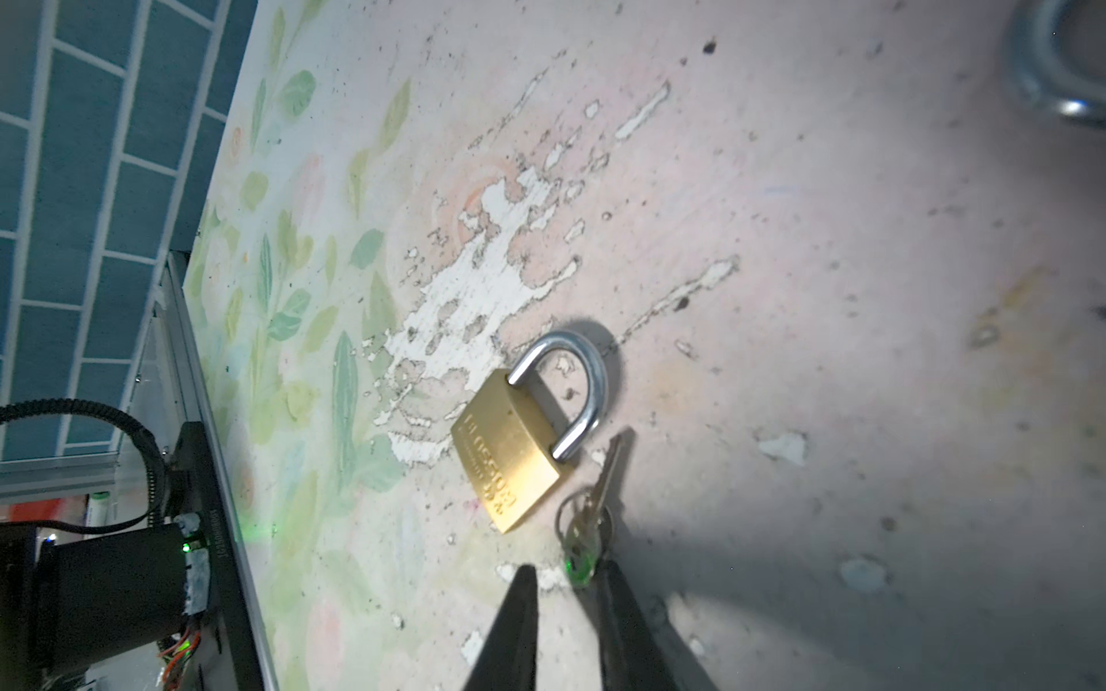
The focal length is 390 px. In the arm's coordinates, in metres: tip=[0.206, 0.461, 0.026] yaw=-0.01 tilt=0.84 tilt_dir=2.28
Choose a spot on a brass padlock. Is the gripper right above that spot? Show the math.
Brass padlock: pixel (508, 455)
Going straight down, the gripper lands at: (573, 576)
Error right in the image ≈ -0.015 m
Error up in the image ≈ 0.028 m
Image right, in the arm's axes = (cos(yaw), sin(yaw)) = (cos(-0.01), sin(-0.01)) = (1.000, -0.010)
Image up, in the arm's axes = (-sin(yaw), cos(yaw)) = (0.010, 1.000)
Move = error right × image right + error up × image up = -0.015 × (1.000, -0.010) + 0.028 × (0.010, 1.000) = (-0.015, 0.028) m
New position = tip + move = (0.206, 0.461) + (-0.015, 0.028) = (0.191, 0.489) m
Length of the move = √((-0.015)² + 0.028²) = 0.032 m
Lined up (within 0.02 m)? 0.032 ≥ 0.02, so no
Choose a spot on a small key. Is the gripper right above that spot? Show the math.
Small key: pixel (601, 478)
Going straight down, the gripper lands at: (573, 576)
Error right in the image ≈ 0.008 m
Error up in the image ≈ 0.023 m
Image right, in the arm's axes = (cos(yaw), sin(yaw)) = (cos(-0.01), sin(-0.01)) = (1.000, -0.010)
Image up, in the arm's axes = (-sin(yaw), cos(yaw)) = (0.010, 1.000)
Move = error right × image right + error up × image up = 0.008 × (1.000, -0.010) + 0.023 × (0.010, 1.000) = (0.008, 0.023) m
New position = tip + move = (0.206, 0.461) + (0.008, 0.023) = (0.214, 0.484) m
Length of the move = √(0.008² + 0.023²) = 0.024 m
Lined up (within 0.02 m)? 0.024 ≥ 0.02, so no
